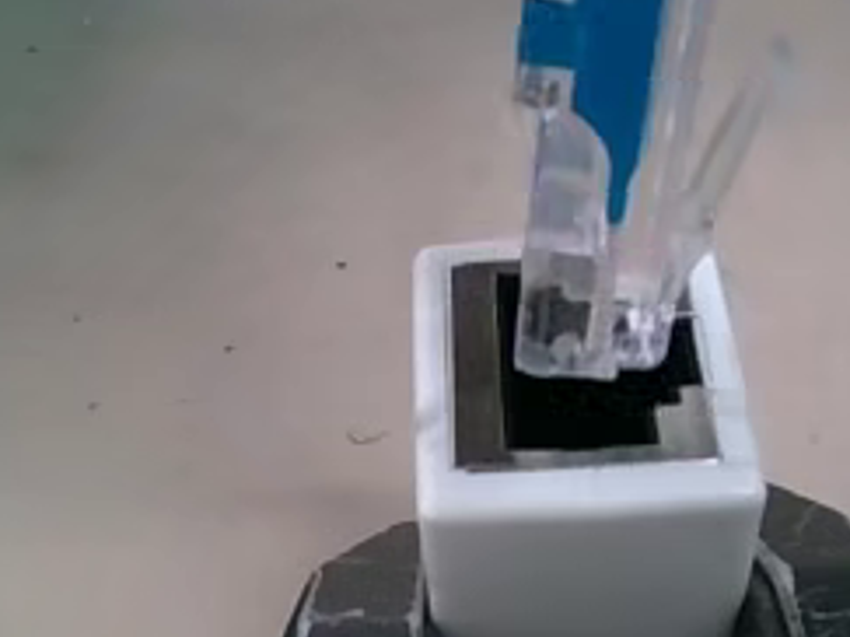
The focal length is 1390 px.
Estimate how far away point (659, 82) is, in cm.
6.6
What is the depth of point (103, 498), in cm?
10.9
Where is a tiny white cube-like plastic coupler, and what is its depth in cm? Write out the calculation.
Position in the image: (589, 509)
Opposite edges: (421, 534), (757, 526)
Apparent span = sqrt((757 - 421)^2 + (534 - 526)^2) = 336 px
Physical span ≈ 1.8 cm
Distance from the camera = focal length * physical span / apparent span = 1390 * 1.8 / 336 = 7.4 cm
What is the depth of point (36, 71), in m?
0.145
